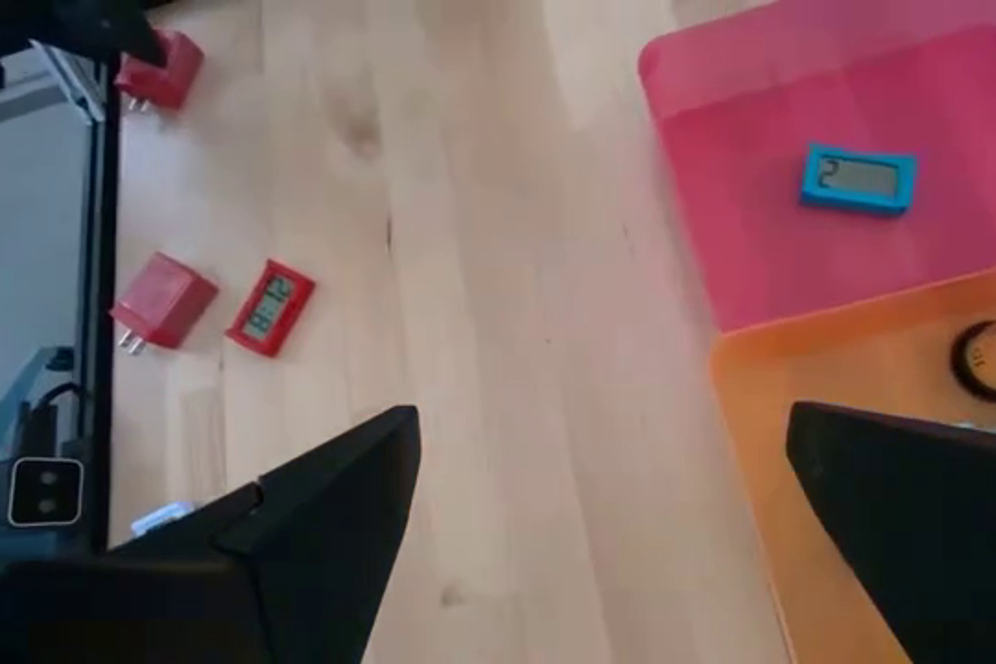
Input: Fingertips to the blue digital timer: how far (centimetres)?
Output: About 33.1cm.
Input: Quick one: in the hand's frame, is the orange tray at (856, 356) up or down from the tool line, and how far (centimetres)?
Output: It's 8.2cm down in the gripper's frame.
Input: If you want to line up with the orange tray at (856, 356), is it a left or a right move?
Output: It's right for the orange tray.
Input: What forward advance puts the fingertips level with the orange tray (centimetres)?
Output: 22.9cm forward.
